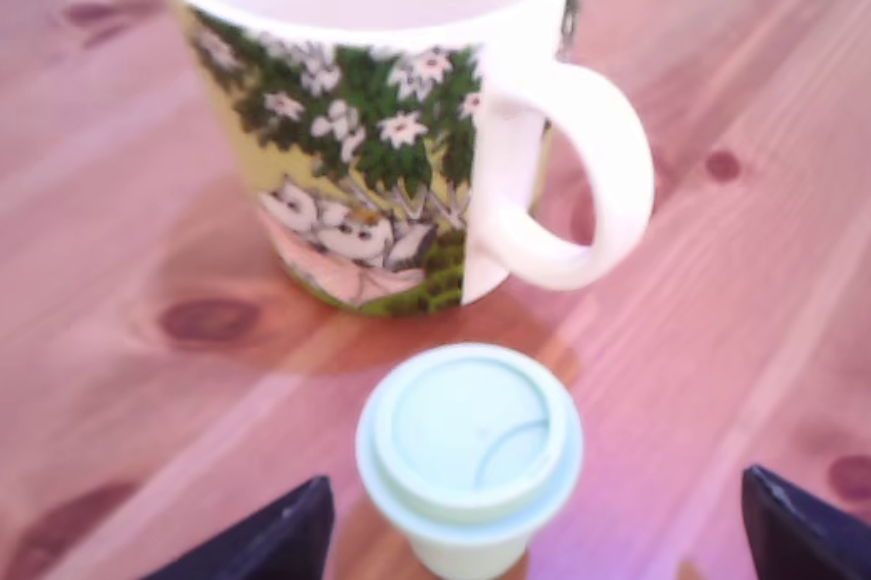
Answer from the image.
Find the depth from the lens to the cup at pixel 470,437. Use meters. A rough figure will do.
Roughly 0.12 m
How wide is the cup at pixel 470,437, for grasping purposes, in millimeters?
Roughly 35 mm
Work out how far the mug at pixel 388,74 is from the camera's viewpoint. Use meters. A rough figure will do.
Roughly 0.12 m
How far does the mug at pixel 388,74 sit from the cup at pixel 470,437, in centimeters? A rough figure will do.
Roughly 6 cm
